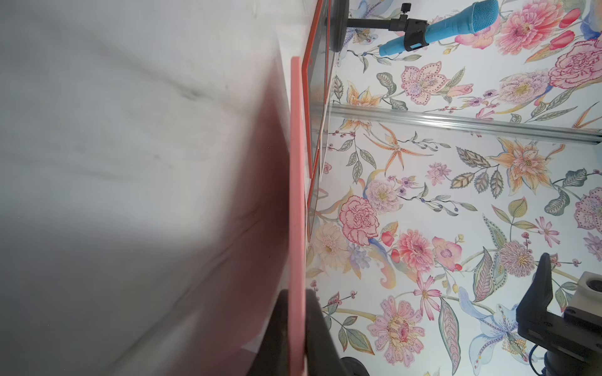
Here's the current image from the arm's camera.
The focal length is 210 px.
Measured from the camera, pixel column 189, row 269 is 6.6 cm away.
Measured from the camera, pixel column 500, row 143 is 78.3 cm away.
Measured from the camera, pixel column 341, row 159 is 80.1 cm away.
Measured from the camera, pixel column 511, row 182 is 72.2 cm away.
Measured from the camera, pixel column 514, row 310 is 58.0 cm away.
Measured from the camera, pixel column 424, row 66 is 66.9 cm away.
